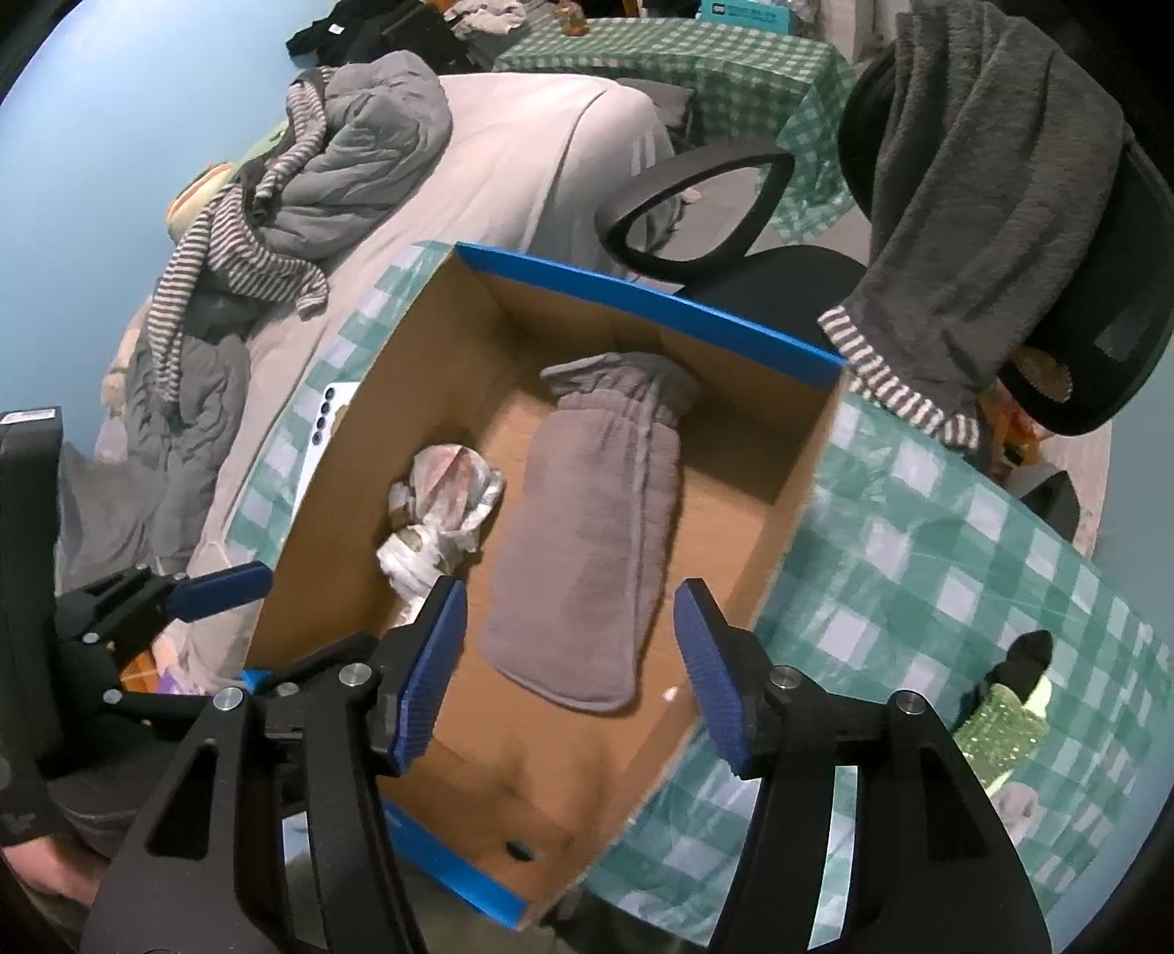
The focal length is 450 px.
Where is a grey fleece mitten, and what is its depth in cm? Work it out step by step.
Pixel: (594, 543)
Edges: (513, 511), (671, 544)
Apparent span = sqrt((671 - 513)**2 + (544 - 511)**2) = 161 px
Real span ~ 9.2 cm
Depth = focal length * real span / apparent span = 450 * 9.2 / 161 = 25.7 cm
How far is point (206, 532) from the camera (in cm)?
78.8
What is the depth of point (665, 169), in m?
0.433
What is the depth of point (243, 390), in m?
0.847
